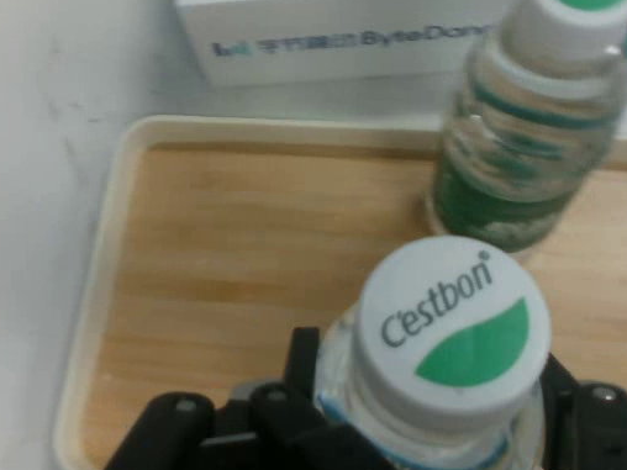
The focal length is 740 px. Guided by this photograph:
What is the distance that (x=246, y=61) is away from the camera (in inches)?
15.61

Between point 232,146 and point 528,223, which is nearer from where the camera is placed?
point 528,223

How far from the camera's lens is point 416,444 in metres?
0.15

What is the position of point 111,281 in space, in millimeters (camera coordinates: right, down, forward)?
(-105, 24, 385)

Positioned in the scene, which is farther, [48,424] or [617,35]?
[48,424]

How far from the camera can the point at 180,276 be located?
0.38 metres

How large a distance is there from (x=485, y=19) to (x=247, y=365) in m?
0.20

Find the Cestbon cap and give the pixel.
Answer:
(448, 327)

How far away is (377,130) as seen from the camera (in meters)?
0.39

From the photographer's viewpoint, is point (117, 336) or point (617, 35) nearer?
point (617, 35)

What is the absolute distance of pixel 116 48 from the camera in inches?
17.10

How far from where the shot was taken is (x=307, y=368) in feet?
0.49

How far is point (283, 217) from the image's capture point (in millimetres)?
388

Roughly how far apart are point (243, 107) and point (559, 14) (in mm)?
236

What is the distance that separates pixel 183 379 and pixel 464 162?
17.8 cm

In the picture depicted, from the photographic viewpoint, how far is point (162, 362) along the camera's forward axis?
370 millimetres

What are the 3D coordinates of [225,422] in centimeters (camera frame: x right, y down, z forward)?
(-1.6, 3.5, 13.8)

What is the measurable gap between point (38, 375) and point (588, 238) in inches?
11.05
